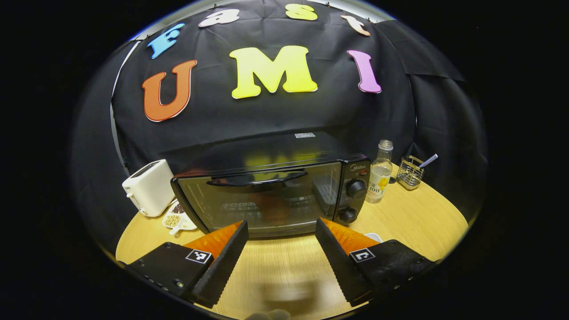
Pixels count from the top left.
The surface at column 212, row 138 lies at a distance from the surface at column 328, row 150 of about forty-five centimetres.
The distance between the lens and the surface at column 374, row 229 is twenty-four centimetres.
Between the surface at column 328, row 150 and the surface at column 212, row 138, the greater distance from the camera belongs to the surface at column 212, row 138.
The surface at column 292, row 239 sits twenty-six centimetres from the camera.
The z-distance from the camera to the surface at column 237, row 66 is forty-three centimetres.
